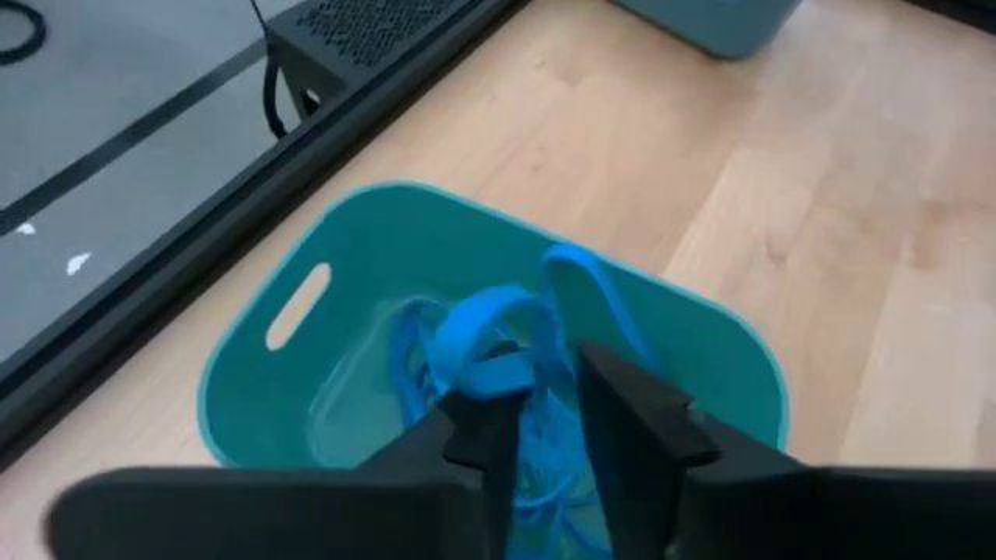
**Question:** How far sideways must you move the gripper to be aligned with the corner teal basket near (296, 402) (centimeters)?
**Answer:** 8.3 left

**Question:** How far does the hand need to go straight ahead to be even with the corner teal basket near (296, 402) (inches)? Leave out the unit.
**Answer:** 2.2

